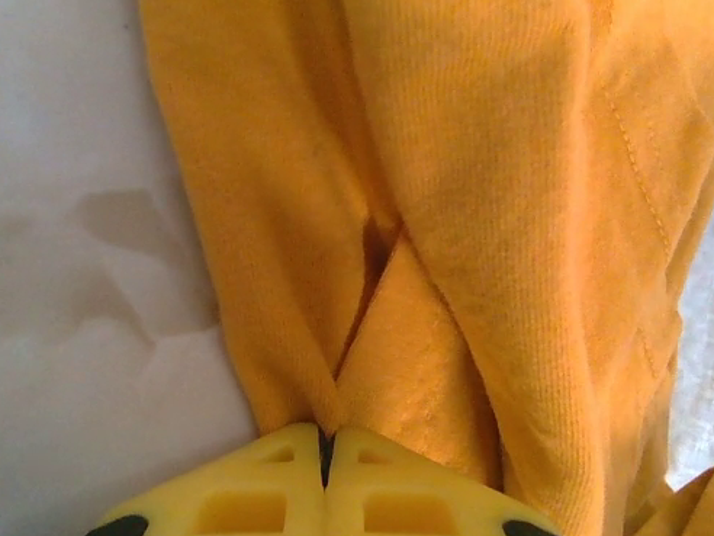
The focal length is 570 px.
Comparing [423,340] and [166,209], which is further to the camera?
[423,340]

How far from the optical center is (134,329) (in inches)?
2.76

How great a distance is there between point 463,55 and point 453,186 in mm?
17

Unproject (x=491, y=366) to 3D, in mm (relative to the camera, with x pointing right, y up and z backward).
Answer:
(21, -16, -94)

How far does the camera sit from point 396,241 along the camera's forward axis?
3.47 inches

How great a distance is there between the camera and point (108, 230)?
0.214 feet

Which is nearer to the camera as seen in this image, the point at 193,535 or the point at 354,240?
the point at 193,535

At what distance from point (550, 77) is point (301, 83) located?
0.108 feet

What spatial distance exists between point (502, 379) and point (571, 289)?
0.060 ft

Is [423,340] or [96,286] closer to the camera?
[96,286]

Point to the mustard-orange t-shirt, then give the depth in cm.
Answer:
(518, 157), 7.8 cm

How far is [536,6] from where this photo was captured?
72 millimetres

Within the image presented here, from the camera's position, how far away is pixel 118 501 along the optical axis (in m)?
0.073

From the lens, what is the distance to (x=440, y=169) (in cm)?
7.9

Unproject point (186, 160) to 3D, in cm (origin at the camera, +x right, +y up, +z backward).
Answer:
(-2.1, 1.3, -6.9)

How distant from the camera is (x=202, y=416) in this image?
80 millimetres

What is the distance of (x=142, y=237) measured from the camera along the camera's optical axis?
69 millimetres

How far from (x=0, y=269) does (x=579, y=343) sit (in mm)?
82
